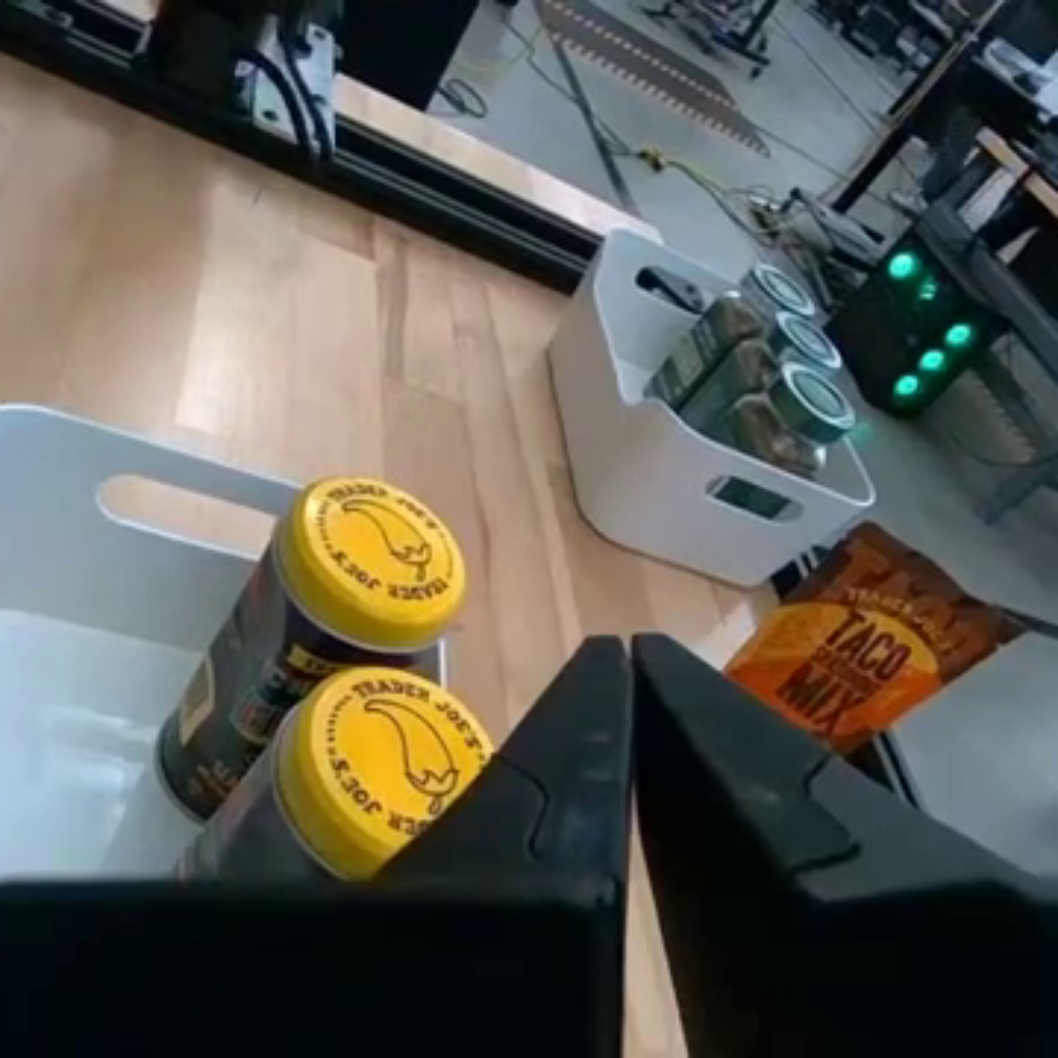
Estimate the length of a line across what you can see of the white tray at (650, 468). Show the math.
Physical size ≈ 19.4 cm
Opposite edges: (579, 292), (782, 566)
Apparent size = √((782 - 579)² + (566 - 292)²) = 341 px
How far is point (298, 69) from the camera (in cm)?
63.0
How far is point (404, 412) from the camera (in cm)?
47.6
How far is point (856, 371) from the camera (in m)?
3.670
